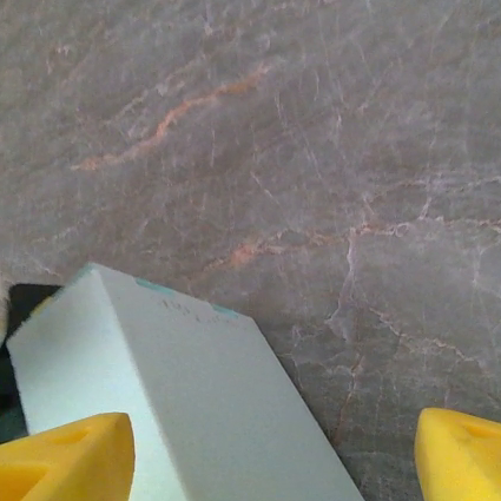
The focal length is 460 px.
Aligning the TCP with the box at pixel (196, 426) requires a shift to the left.
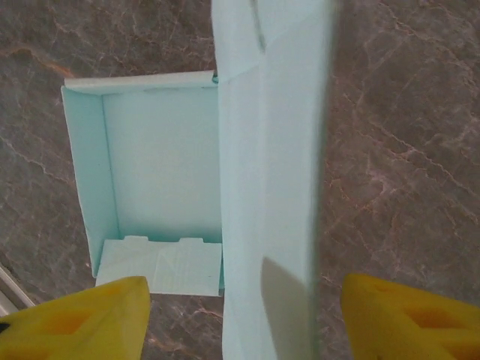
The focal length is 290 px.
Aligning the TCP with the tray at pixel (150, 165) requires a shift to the left.
